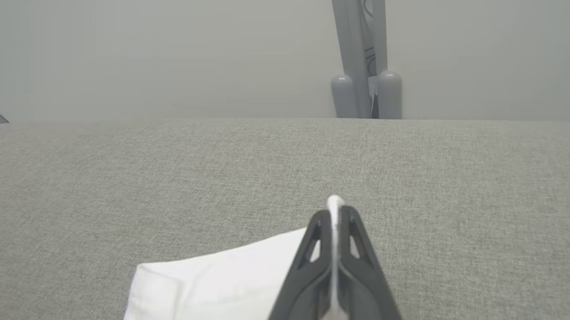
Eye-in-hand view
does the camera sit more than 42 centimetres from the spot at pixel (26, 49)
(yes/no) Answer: yes
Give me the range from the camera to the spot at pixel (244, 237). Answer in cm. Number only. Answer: 20.4
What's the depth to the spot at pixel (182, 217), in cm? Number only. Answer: 22.9
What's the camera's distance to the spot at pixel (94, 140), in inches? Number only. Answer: 13.4
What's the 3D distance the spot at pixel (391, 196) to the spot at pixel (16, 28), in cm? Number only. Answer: 77.5
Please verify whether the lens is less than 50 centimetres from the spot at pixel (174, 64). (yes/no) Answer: no
